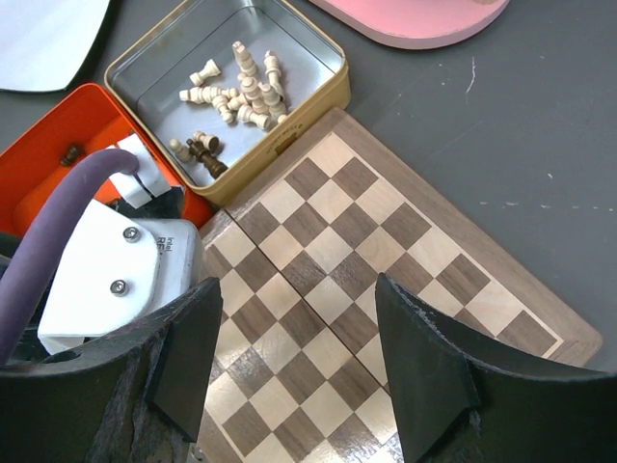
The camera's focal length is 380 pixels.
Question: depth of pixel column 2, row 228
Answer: About 40 centimeters.

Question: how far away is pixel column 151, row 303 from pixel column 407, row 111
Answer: I'd say 32 centimeters.

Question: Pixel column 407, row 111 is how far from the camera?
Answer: That's 37 centimeters.

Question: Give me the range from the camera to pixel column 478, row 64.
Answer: Pixel column 478, row 64 sits about 36 centimeters away.

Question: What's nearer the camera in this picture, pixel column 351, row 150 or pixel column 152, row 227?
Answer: That would be pixel column 152, row 227.

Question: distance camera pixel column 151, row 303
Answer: 12 centimeters from the camera.

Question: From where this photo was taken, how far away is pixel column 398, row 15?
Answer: I'd say 36 centimeters.

